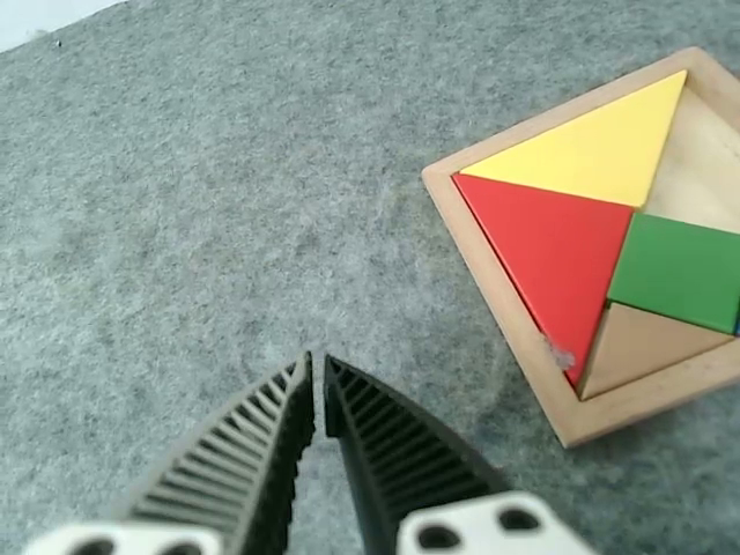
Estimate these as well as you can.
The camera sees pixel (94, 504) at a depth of 200 mm.
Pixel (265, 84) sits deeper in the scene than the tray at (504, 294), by 110 mm.
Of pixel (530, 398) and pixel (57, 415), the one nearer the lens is pixel (530, 398).
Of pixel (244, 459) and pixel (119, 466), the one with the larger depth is pixel (119, 466).
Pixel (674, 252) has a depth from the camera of 169 mm.
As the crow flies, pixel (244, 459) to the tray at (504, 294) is 117 mm.
